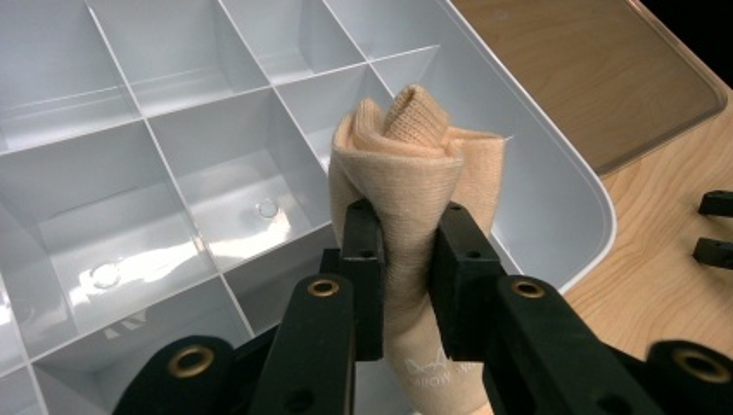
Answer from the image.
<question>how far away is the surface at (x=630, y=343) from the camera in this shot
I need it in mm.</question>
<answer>253 mm</answer>
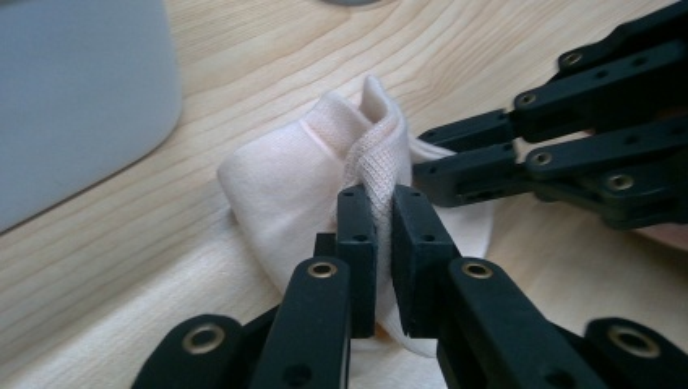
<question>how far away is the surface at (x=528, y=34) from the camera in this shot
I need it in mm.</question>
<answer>234 mm</answer>
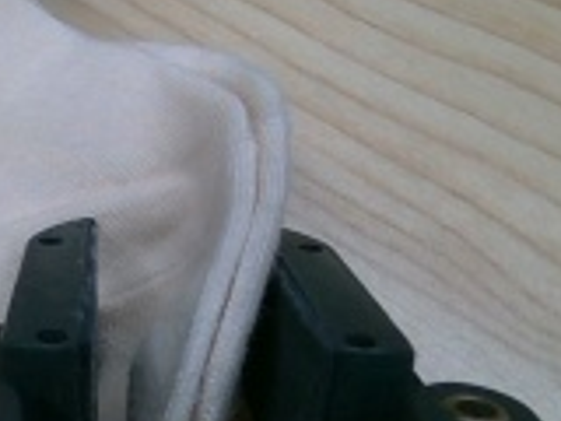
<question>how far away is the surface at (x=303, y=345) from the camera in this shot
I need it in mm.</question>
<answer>78 mm</answer>
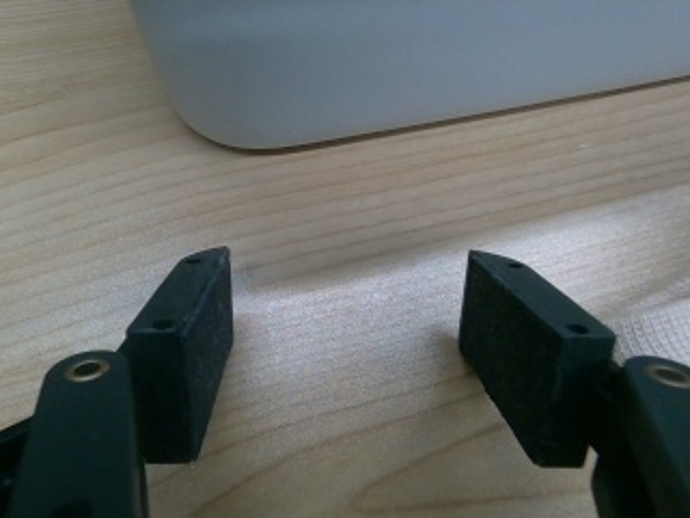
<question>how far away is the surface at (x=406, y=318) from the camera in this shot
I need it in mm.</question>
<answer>114 mm</answer>
